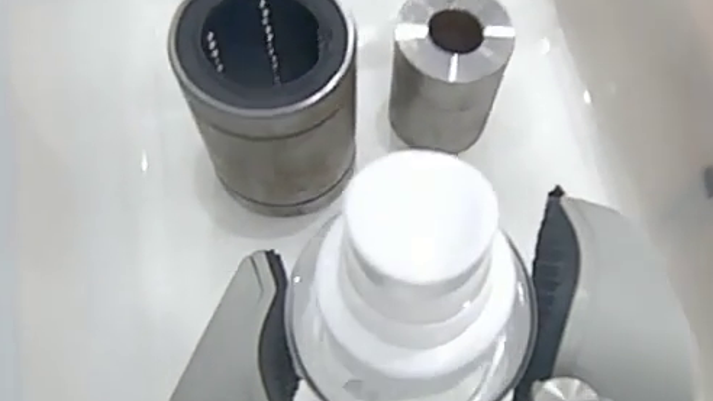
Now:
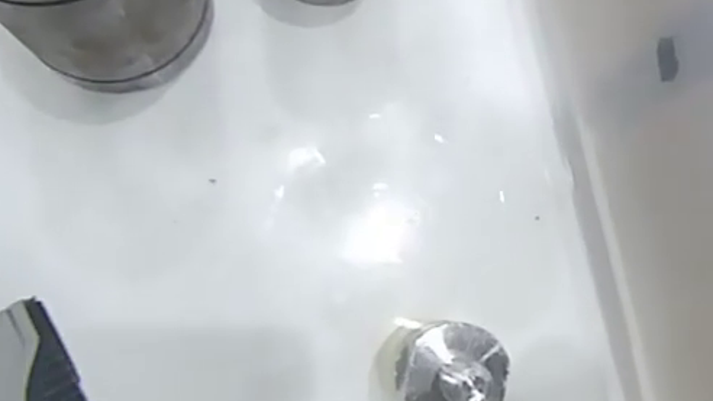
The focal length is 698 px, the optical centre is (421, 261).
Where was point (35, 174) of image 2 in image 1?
[215, 277]
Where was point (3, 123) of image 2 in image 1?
[195, 239]
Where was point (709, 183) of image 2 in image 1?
out of view
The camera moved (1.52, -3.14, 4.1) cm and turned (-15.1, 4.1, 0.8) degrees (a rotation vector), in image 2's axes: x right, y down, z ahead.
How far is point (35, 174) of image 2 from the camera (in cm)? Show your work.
Match in image 1: (215, 277)
Lens distortion: small
Corrected for the turn = (215, 277) rotated by (15.1, -4.1, -0.8) degrees = (151, 91)
Parallax in x = 151 − 35 = 116 px
Pixels from centre = 151 − 421 = -270 px
Depth = (focal length × move right − pixels from centre × move ahead) ÷ parallax = (698 × 1.52 − (-270) × 4.1) ÷ 116 = (1060.96 − (-1107)) ÷ 116 = 2167.96 ÷ 116 = 18.7 cm
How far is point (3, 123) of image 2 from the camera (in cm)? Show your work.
Match in image 1: (195, 239)
Lens distortion: small
Corrected for the turn = (195, 239) rotated by (15.1, -4.1, -0.8) degrees = (125, 49)
Parallax in x = 125 − 3 = 122 px
Pixels from centre = 125 − 421 = -296 px
Depth = (focal length × move right − pixels from centre × move ahead) ÷ parallax = (698 × 1.52 − (-296) × 4.1) ÷ 122 = (1060.96 − (-1213.6)) ÷ 122 = 2274.56 ÷ 122 = 18.6 cm
